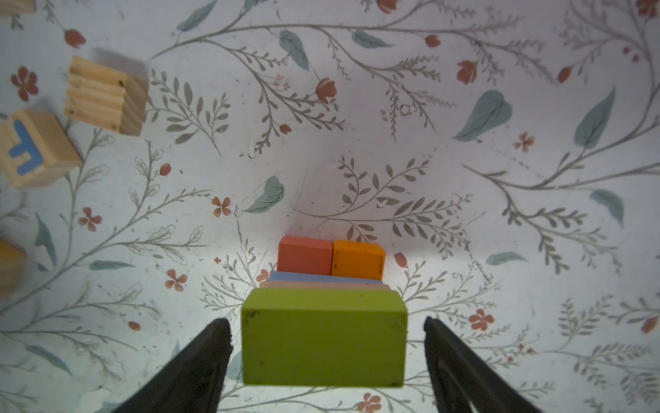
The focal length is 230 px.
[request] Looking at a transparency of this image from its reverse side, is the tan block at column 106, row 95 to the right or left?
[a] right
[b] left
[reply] a
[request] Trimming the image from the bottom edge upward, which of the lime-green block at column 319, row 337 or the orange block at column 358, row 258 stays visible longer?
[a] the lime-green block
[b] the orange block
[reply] b
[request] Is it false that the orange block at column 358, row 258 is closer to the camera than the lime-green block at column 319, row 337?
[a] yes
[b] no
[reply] a
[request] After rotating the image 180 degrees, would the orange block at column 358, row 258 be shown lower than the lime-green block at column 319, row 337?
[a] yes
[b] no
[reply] a
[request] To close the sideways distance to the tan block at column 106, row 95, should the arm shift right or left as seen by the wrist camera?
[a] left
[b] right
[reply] a
